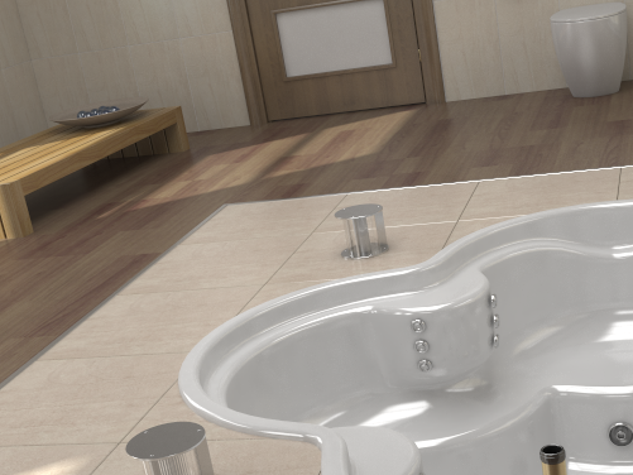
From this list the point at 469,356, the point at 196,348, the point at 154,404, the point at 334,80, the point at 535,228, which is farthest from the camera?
the point at 334,80

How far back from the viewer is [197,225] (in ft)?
13.6

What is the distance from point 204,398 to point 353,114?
3.53 m

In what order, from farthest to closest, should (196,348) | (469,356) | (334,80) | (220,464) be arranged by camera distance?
(334,80), (469,356), (196,348), (220,464)

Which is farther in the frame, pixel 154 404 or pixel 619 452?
pixel 619 452

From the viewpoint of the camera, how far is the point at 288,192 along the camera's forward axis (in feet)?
14.5

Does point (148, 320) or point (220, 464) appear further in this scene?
point (148, 320)

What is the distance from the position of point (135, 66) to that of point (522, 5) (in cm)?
210

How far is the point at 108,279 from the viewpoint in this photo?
3660mm

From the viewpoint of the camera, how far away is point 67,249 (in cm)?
414

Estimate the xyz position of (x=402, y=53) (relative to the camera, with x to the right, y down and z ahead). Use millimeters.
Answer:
(437, -930, 5761)

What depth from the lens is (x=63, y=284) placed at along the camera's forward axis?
12.1ft

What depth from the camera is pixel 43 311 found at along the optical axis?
11.3 ft

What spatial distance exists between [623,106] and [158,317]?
260 cm

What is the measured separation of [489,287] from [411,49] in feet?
9.21

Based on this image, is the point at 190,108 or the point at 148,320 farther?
the point at 190,108

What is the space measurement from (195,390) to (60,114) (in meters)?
3.33

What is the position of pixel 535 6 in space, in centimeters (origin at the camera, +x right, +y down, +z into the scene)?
(106, -111, 550)

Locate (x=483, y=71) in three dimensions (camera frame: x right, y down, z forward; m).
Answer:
(0.84, -0.83, 5.66)

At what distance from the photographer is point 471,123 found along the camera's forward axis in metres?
5.12

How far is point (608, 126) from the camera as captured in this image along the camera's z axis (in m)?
4.57

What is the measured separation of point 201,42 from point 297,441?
4.07m

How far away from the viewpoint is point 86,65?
625 cm
